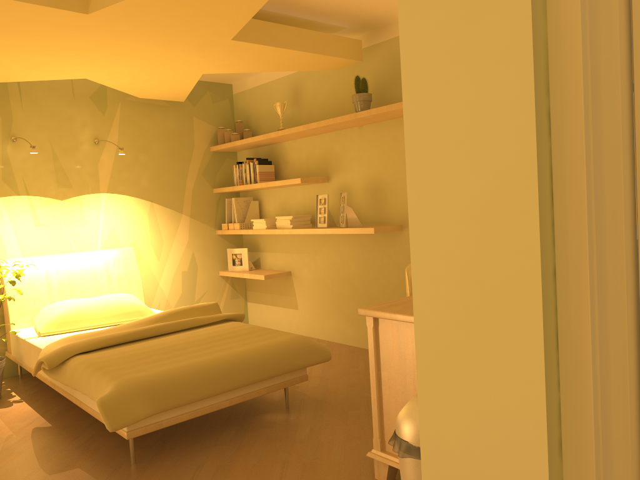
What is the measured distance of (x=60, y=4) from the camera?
2640mm

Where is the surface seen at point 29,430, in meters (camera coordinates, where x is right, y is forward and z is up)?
(-1.62, 3.09, -1.06)

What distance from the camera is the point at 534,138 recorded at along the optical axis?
3.69 feet

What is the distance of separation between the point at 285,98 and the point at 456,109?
3.79 metres

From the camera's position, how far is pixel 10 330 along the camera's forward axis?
400 centimetres

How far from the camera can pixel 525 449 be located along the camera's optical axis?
120 cm

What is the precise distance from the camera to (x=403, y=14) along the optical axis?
134 cm

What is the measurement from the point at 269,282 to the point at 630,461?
14.0 ft

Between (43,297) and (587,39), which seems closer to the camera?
(587,39)

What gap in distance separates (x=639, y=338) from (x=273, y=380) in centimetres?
207

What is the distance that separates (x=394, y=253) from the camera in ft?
13.4

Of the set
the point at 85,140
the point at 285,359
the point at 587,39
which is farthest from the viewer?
the point at 85,140

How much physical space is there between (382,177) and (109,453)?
2.54 metres

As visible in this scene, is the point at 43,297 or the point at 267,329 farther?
the point at 43,297

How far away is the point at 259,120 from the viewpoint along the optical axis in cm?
519

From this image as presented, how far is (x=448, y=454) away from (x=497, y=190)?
0.65 meters

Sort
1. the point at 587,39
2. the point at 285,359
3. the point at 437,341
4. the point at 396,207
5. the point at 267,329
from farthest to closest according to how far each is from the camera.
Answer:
the point at 396,207, the point at 267,329, the point at 285,359, the point at 437,341, the point at 587,39

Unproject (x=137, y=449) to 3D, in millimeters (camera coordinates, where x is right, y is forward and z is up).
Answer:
(-900, 2739, -1036)

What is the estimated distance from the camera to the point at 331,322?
4667mm

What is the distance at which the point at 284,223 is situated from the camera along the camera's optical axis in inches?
182

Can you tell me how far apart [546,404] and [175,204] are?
14.3ft

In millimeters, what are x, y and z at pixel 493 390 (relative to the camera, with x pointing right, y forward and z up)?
(390, 1245, -339)

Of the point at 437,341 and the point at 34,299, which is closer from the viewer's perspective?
the point at 437,341
